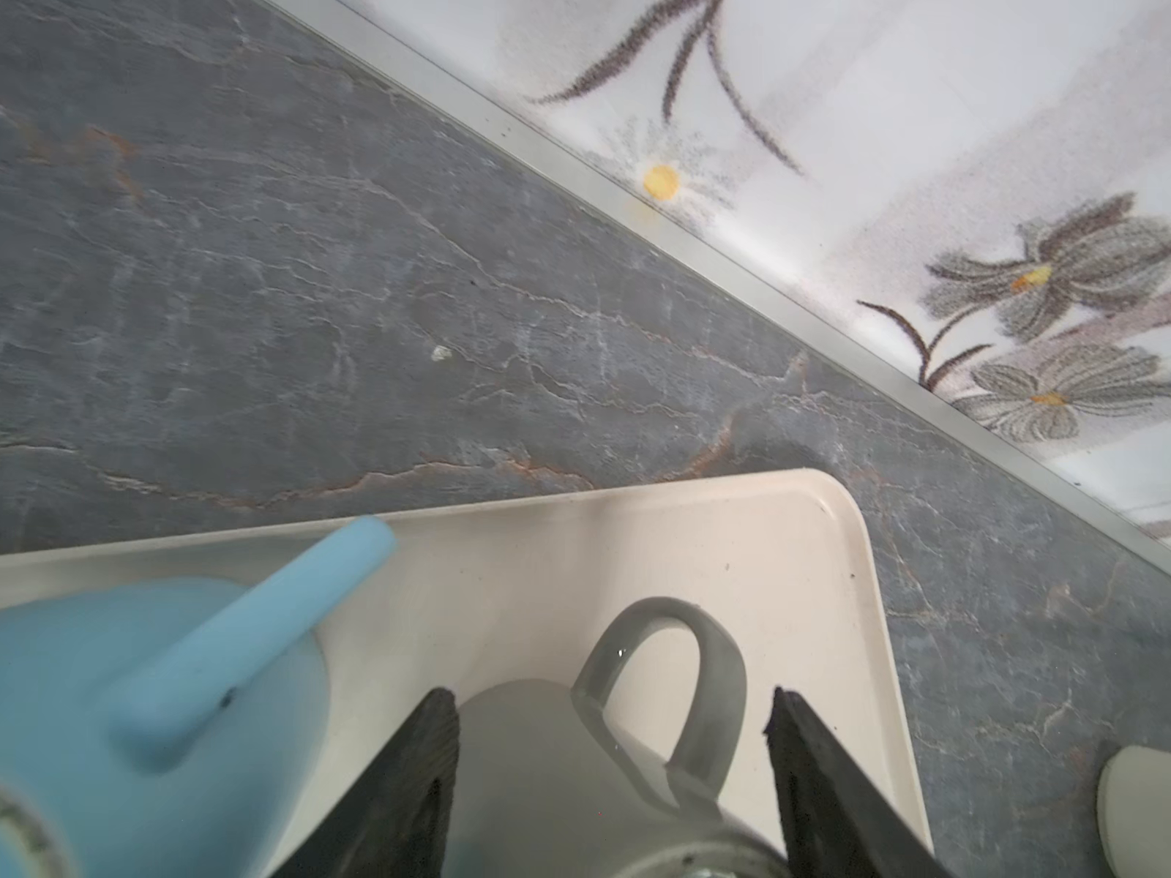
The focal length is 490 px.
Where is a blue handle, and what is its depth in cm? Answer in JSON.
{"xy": [163, 702], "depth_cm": 7.3}
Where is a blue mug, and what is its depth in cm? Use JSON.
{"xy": [114, 723], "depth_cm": 6.7}
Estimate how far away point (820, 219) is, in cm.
26.2
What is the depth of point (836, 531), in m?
0.25
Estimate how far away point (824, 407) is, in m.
0.27
